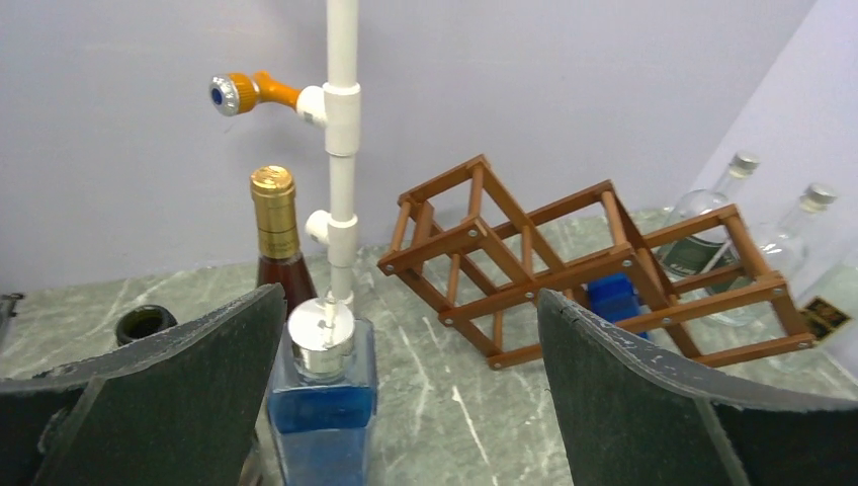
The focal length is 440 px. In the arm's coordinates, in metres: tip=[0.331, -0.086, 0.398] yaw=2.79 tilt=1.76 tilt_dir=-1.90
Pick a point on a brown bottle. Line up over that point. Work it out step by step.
Brown bottle: at (284, 270)
Going straight down, the gripper lands: below the picture
Offset right in the picture: about -0.086 m
Offset up in the picture: about 0.138 m
Picture right, in the arm's axes = (cos(yaw), sin(yaw)) = (cos(2.79), sin(2.79)) = (-0.939, 0.344)
Picture up, in the arm's axes = (-sin(yaw), cos(yaw)) = (-0.344, -0.939)
Move = offset right * picture right + offset up * picture up = -0.086 * (-0.939, 0.344) + 0.138 * (-0.344, -0.939) = (0.033, -0.159) m
Target = tip + move = (0.331, -0.086) + (0.033, -0.159) = (0.364, -0.245) m
Length of the move = sqrt(0.033^2 + (-0.159)^2) = 0.162 m
Already lined up (within 0.02 m)? 0.162 >= 0.02, so no
